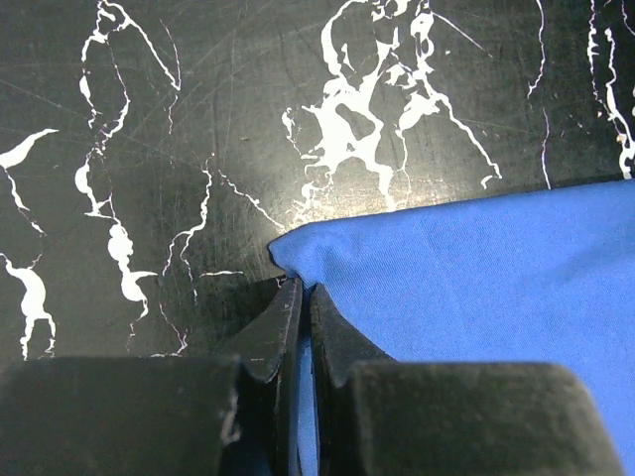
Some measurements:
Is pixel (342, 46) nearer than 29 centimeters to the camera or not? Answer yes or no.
yes
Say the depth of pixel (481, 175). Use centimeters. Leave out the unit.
16
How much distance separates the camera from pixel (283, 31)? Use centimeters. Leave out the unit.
15
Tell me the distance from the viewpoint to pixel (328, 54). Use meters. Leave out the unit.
0.15
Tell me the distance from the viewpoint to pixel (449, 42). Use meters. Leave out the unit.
0.16
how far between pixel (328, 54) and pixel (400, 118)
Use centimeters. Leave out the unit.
4
